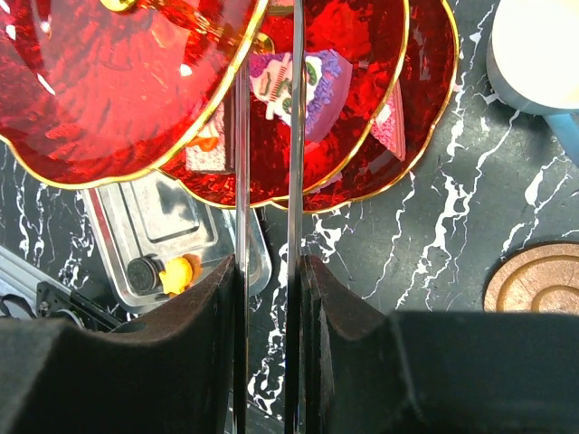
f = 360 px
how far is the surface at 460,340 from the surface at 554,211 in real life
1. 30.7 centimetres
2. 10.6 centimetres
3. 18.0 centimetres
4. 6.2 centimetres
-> 1.
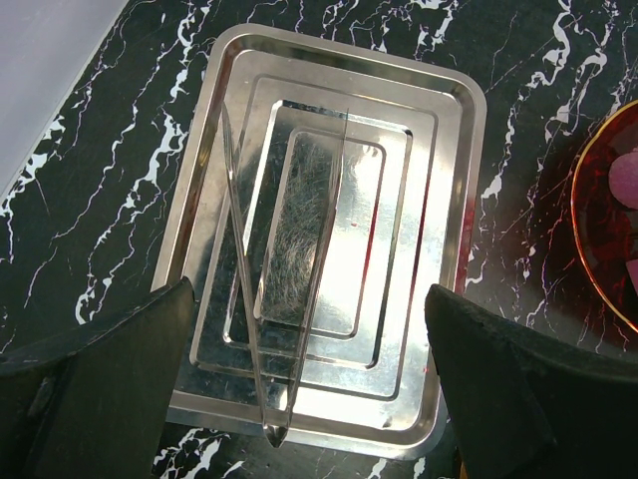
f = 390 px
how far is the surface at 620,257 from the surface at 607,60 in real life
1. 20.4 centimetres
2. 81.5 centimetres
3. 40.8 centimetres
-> 1.
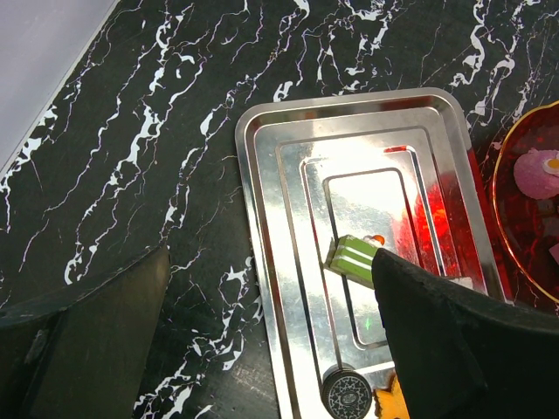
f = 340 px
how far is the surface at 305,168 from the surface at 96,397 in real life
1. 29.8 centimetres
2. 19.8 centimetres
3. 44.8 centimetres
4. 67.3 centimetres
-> 1.
